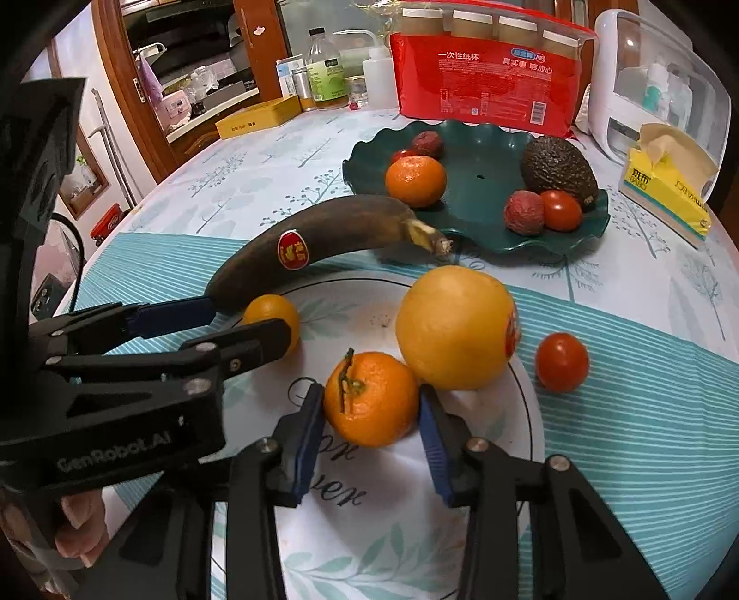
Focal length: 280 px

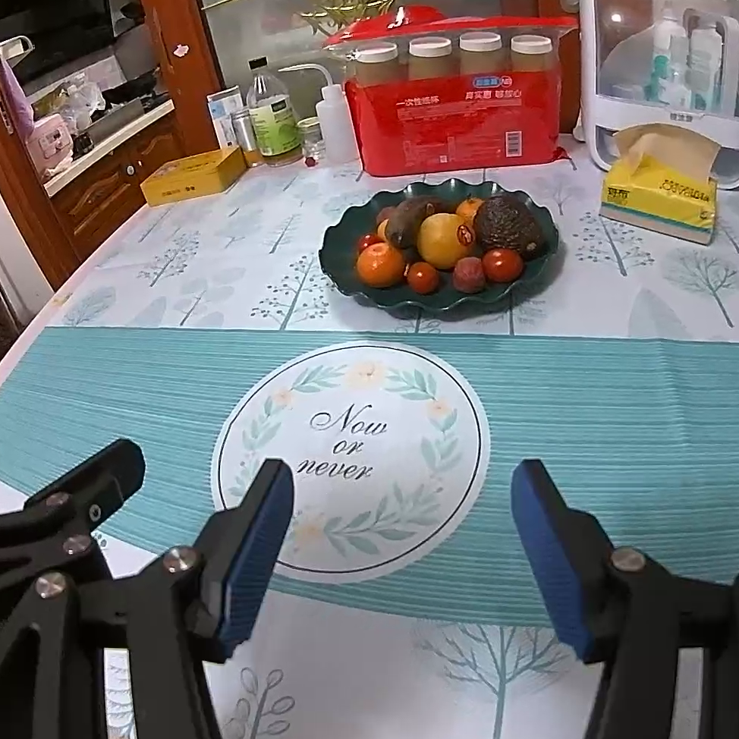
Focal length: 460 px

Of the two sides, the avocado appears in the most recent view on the right.
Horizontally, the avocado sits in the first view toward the right.
